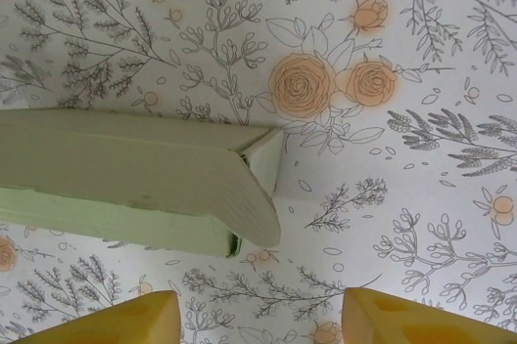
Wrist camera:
Prompt: Give the sideways, vertical and forward/back distances from the fingertips to the paper box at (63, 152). A rough figure will do.
Response: The fingertips need to go 8 cm left, 1 cm up and 7 cm forward.

